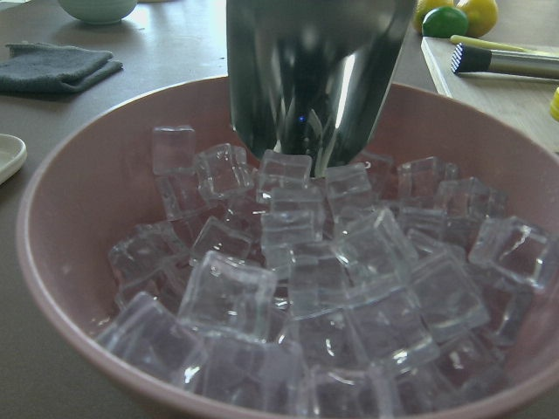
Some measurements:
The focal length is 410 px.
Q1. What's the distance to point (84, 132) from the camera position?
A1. ~17.0 cm

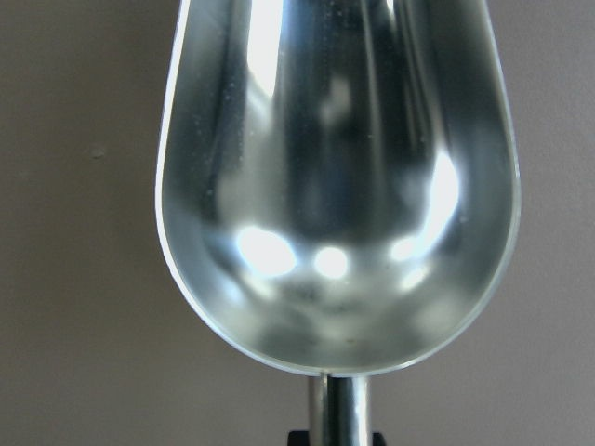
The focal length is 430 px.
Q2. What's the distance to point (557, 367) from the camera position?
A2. ~17.8 cm

